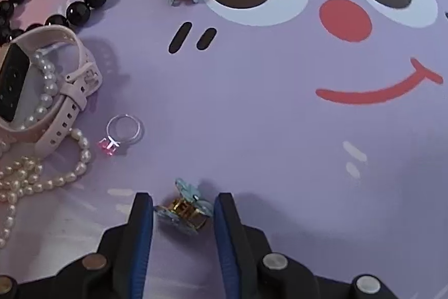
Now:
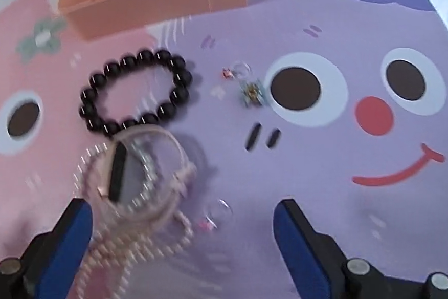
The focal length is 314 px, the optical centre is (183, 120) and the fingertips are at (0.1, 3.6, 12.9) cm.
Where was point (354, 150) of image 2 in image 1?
[318, 57]
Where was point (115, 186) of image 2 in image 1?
[10, 100]
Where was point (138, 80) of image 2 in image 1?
out of view
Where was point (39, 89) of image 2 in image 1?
out of view
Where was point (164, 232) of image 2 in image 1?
[57, 157]
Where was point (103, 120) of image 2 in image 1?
[10, 31]
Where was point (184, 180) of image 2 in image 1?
[81, 85]
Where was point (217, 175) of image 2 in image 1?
[128, 84]
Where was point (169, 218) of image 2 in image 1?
[63, 137]
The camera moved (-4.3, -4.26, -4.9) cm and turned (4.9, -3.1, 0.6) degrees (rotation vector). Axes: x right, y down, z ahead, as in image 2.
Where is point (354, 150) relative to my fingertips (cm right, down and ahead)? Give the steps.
Match in image 1: (318, 57)
Lens distortion: too large to triangulate
Estimated depth ≈ 19.8 cm
Right of the camera ≈ 12.1 cm
Down from the camera ≈ 2.1 cm
From the fingertips = (right, down, depth) − fingertips = (12.1, 2.1, 19.8) − (0.1, 3.6, 12.9) = (12.0, -1.5, 6.9) cm
Would closing now pinch that exact spot? no
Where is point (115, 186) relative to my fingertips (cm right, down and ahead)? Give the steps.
Match in image 1: (10, 100)
Lens distortion: too large to triangulate
Estimated depth ≈ 21.5 cm
Right of the camera ≈ -4.8 cm
Down from the camera ≈ 4.7 cm
From the fingertips = (right, down, depth) − fingertips = (-4.8, 4.7, 21.5) − (0.1, 3.6, 12.9) = (-4.9, 1.1, 8.6) cm
Would closing now pinch that exact spot? no
